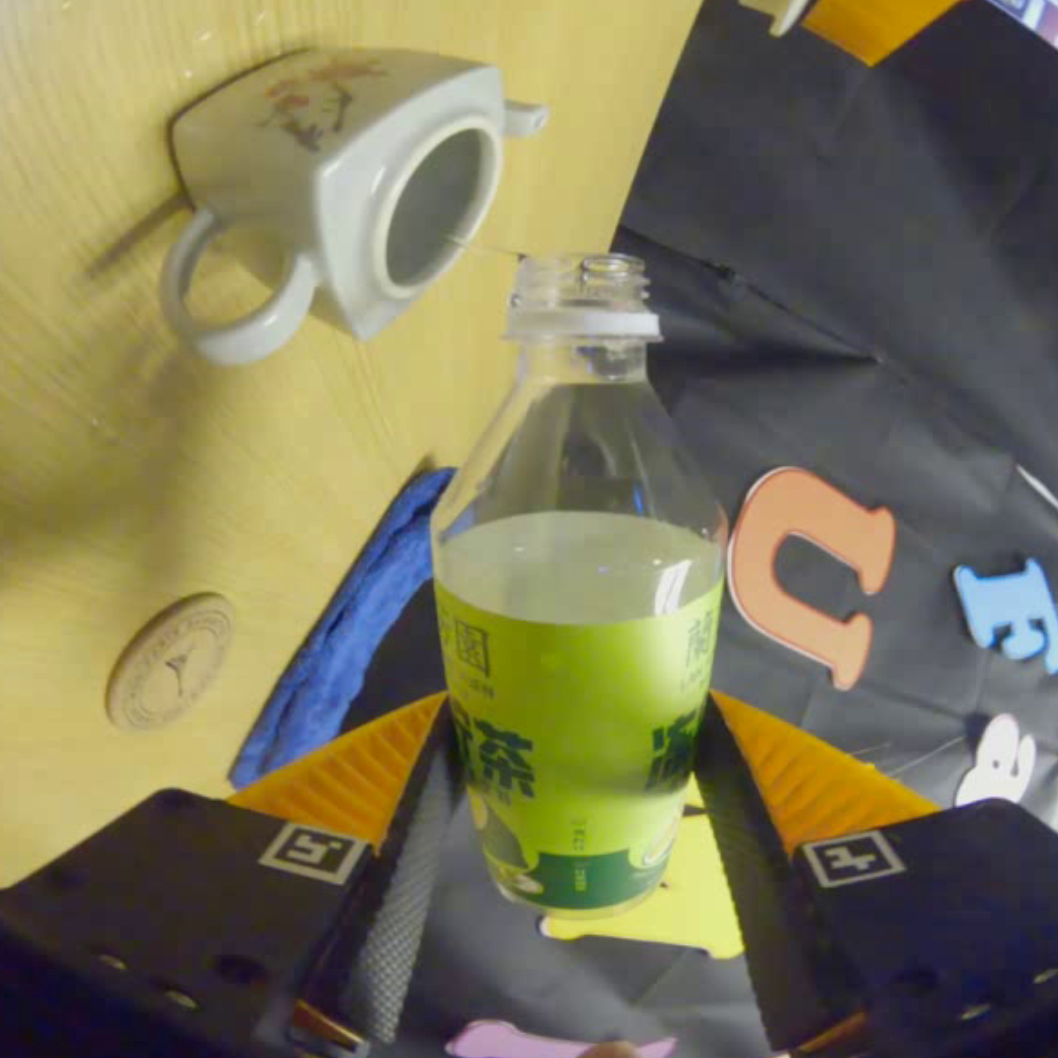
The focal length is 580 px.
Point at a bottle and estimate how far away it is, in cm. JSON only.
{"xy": [579, 529], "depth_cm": 9.8}
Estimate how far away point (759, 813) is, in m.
0.080
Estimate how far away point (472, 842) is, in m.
0.462
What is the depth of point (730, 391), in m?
0.887
